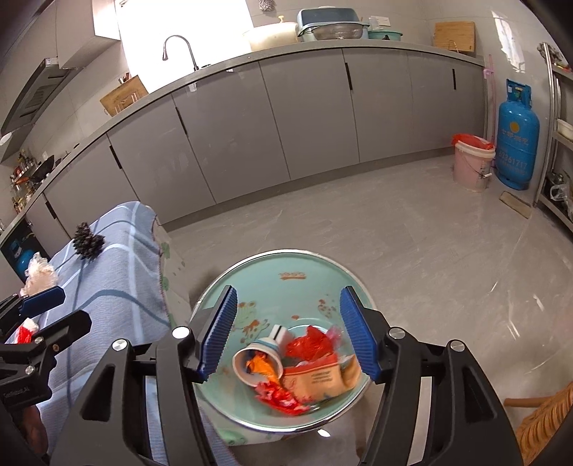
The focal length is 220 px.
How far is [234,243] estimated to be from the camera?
3.253ft

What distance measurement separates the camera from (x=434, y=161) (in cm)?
114.7

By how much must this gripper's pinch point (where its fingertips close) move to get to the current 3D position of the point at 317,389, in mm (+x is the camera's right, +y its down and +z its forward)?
(32, 133, 70)

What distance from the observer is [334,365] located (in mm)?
192

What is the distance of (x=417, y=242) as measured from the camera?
29.09 inches

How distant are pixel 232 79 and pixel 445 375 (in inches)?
42.38

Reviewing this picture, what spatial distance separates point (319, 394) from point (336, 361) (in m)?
0.050

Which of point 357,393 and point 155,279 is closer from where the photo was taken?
point 357,393

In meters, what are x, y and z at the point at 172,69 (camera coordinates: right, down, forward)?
(-0.773, -1.130, 1.027)

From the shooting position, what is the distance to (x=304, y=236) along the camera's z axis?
0.918 m

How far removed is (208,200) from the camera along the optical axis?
1131 mm

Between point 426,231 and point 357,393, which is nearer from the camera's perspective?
point 357,393

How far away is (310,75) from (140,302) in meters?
1.050

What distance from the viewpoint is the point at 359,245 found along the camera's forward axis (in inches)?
31.79

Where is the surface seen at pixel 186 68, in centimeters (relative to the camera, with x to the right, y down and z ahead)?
(-66.8, -110.6, 103.8)

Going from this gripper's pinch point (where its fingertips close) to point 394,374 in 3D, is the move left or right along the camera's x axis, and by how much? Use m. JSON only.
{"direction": "right", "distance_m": 0.032}

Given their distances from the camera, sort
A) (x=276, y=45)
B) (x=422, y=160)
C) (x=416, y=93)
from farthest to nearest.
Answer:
(x=422, y=160), (x=416, y=93), (x=276, y=45)

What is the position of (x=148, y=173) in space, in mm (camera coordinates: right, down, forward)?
(-720, -324, 959)

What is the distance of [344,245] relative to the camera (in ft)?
2.709

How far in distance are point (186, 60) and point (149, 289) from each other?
4.870 feet

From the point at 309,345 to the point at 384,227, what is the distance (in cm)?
69.7

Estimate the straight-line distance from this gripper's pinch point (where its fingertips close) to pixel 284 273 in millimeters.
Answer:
176

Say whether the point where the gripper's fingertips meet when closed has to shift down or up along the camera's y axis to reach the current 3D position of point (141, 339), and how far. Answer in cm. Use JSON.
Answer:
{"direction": "down", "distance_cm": 6.3}

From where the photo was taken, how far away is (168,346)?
0.062 m

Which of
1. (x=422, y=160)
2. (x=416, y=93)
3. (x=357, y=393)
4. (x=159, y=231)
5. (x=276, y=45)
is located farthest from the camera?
(x=422, y=160)

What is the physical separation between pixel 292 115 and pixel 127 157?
0.865 m

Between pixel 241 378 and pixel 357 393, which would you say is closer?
pixel 357 393
